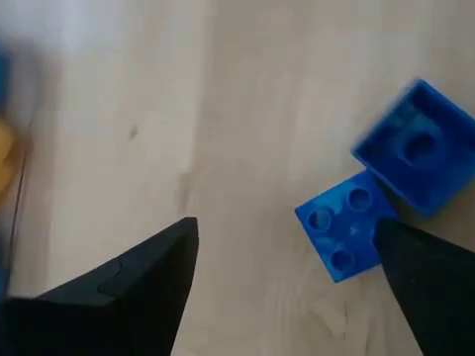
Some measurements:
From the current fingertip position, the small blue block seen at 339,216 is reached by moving 0.018 meters right, 0.006 meters up and 0.004 meters forward.
